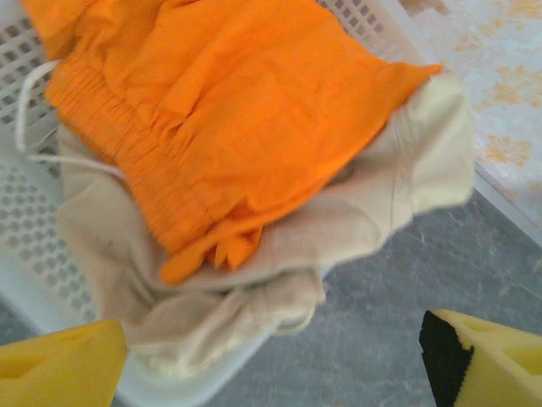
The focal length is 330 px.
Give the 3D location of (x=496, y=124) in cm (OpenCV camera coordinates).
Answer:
(26.3, -9.2, 37.7)

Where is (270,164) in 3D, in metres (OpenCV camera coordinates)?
(0.002, -0.026, 0.215)

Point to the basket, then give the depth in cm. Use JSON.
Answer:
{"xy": [34, 255], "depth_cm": 19.8}

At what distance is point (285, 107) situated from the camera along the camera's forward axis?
0.23 meters

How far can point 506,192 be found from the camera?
442 millimetres

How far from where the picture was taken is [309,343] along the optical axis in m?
0.33

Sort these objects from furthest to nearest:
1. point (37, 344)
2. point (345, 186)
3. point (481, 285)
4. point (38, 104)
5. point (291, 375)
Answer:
point (481, 285)
point (291, 375)
point (38, 104)
point (345, 186)
point (37, 344)

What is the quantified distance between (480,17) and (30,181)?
0.41m

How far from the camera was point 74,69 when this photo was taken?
0.23 meters

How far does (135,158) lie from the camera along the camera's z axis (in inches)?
9.47

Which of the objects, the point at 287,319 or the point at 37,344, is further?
the point at 287,319

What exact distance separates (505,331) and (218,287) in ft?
0.52

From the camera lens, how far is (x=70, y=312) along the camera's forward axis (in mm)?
189

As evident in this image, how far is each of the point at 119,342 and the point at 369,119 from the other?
7.88 inches

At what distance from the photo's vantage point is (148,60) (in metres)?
0.24

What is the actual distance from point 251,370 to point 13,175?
256 millimetres

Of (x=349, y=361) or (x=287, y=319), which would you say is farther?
(x=349, y=361)

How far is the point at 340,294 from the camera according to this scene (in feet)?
1.15
